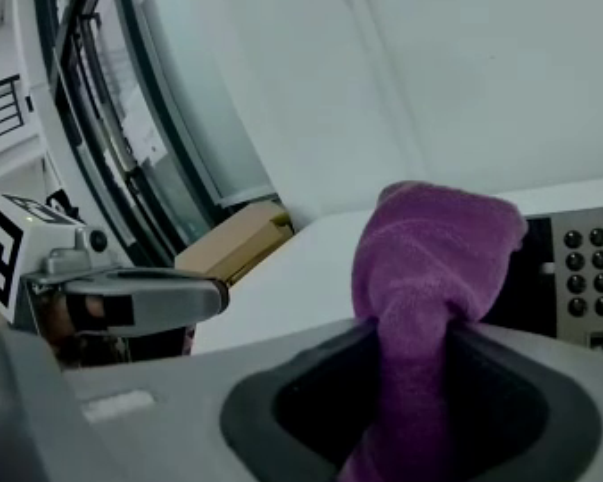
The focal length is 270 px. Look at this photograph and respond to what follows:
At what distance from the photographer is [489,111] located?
12.70 inches

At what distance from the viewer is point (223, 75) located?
587 mm

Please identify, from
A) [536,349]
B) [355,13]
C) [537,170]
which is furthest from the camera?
[355,13]

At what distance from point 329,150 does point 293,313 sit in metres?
0.341

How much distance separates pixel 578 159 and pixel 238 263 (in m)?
0.693

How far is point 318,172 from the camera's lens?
1.974 feet

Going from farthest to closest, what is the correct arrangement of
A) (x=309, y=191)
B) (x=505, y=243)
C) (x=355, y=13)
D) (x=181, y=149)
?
(x=181, y=149) → (x=309, y=191) → (x=355, y=13) → (x=505, y=243)

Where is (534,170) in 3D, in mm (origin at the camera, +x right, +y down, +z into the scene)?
(381, -109, 324)

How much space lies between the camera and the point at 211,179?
1.548 meters

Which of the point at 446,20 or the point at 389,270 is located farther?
the point at 446,20

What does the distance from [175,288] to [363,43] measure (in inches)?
18.03

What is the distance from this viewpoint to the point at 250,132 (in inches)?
25.09

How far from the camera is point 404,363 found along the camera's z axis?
0.307 ft

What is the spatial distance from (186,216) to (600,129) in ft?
6.855

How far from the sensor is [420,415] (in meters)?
0.092

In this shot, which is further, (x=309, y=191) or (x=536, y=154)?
(x=309, y=191)

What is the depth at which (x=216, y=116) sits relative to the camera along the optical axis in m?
1.253

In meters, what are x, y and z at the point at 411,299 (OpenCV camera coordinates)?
(0.039, 0.023, 0.096)

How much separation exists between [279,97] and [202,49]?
0.847 m

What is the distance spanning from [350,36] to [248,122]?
0.315 m

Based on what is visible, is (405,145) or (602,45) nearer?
(602,45)

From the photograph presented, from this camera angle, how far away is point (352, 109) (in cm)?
47.5

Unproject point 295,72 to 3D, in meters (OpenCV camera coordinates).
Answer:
(-0.032, -0.334, 0.496)
